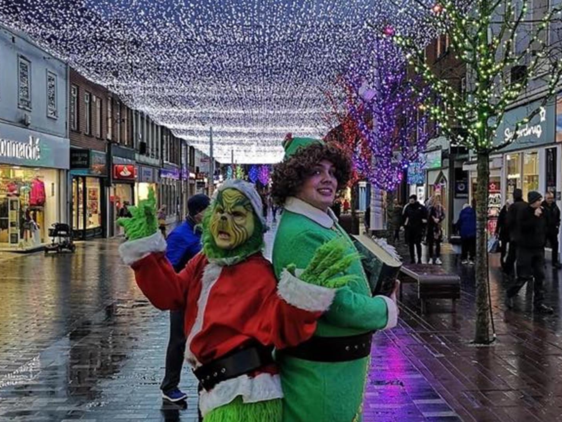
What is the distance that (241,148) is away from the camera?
2329 inches

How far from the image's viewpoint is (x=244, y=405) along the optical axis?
290cm

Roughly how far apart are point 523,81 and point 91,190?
2407cm

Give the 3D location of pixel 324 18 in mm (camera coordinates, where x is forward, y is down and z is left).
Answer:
(15592, -4127, -937)

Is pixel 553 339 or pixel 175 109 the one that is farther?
pixel 175 109

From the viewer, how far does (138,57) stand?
62.9 feet

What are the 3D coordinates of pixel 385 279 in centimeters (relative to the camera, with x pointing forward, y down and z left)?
(318, 30, -46)

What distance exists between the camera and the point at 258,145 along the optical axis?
53116mm

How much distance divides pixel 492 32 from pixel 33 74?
14.2 m

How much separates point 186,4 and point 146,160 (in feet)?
94.6

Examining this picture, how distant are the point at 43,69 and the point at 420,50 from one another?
1764 cm

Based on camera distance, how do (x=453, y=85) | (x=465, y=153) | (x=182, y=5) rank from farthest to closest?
(x=465, y=153), (x=453, y=85), (x=182, y=5)

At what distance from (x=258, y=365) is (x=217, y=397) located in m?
0.22

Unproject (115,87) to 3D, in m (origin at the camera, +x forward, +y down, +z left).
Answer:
(26.07, -4.42, 5.94)

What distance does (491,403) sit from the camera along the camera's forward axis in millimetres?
6117

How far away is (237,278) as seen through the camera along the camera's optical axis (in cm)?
304

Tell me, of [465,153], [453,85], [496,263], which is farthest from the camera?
[465,153]

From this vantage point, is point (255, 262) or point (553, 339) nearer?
point (255, 262)

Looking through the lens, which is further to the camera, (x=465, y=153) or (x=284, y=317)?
(x=465, y=153)

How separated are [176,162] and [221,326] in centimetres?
5878

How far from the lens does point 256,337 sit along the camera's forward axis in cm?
292

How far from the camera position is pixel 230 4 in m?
14.2

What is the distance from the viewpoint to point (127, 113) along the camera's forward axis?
125ft
